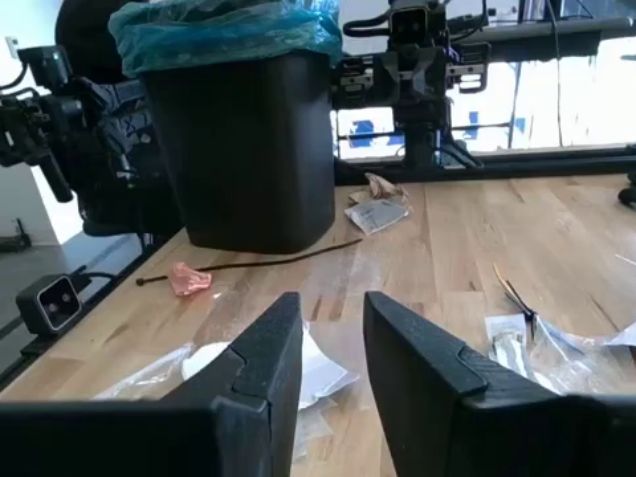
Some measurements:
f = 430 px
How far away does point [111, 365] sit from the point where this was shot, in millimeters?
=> 366 millimeters
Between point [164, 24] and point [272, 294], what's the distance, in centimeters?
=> 29.2 centimeters
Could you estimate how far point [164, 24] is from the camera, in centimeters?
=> 41.8 centimeters
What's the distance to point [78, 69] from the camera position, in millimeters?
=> 778 millimeters
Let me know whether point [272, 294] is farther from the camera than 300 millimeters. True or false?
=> true
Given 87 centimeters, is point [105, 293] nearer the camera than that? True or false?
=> true
